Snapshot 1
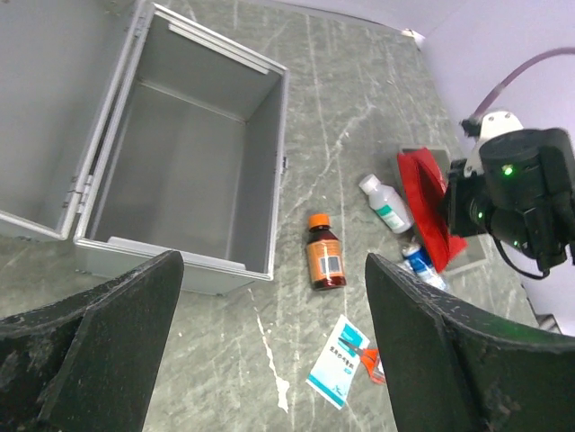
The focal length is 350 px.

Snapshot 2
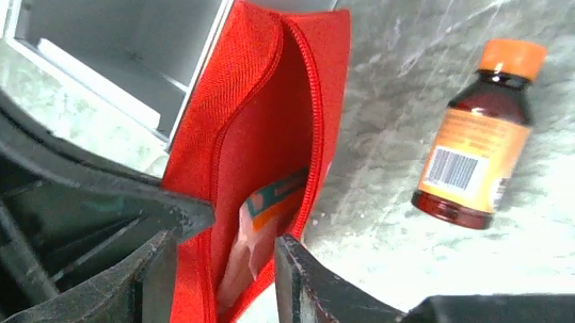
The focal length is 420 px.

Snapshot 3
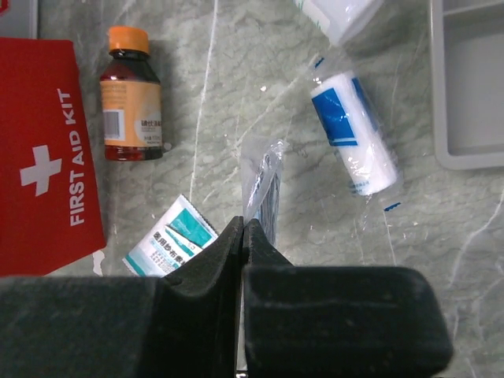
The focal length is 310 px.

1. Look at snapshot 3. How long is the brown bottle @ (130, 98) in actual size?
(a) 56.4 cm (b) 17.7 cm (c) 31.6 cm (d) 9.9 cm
d
